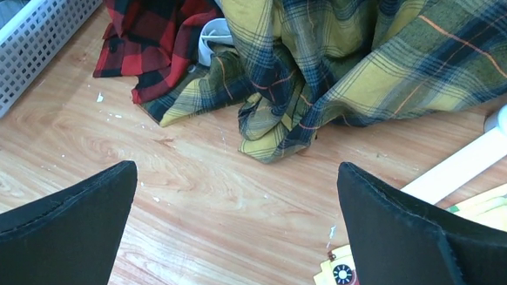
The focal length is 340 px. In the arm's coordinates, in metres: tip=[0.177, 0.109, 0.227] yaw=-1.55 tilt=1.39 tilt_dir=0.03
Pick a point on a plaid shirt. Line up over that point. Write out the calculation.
Plaid shirt: pixel (160, 7)
Spot straight below the gripper: (254, 254)
Error right in the image ≈ -0.111 m
Error up in the image ≈ 0.281 m
Image right, in the arm's axes = (cos(yaw), sin(yaw)) = (cos(-1.55), sin(-1.55)) = (0.021, -1.000)
Image up, in the arm's axes = (-sin(yaw), cos(yaw)) = (1.000, 0.021)
Move = error right × image right + error up × image up = -0.111 × (0.021, -1.000) + 0.281 × (1.000, 0.021) = (0.279, 0.117) m
New position = tip + move = (0.177, 0.109) + (0.279, 0.117) = (0.456, 0.226) m
Distance to move = √(0.279² + 0.117²) = 0.303 m
Lined up before the move (within 0.02 m)? 0.303 ≥ 0.02, so no
